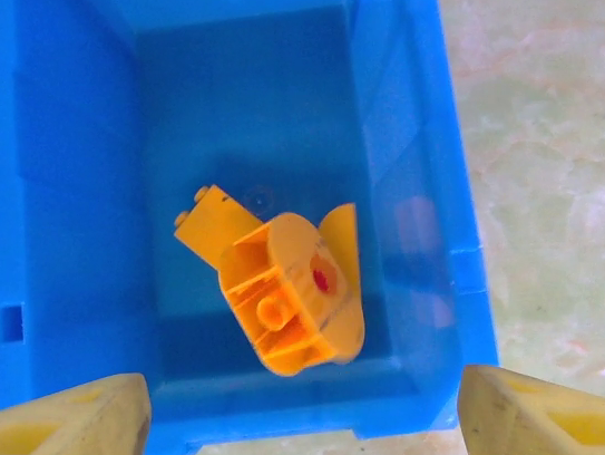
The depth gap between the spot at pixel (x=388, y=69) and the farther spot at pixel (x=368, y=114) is 53 millimetres.
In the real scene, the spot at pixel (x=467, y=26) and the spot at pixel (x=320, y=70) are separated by 92 millimetres, point to point.
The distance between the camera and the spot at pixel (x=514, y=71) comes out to 252 millimetres.
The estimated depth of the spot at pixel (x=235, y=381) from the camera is 229 millimetres.
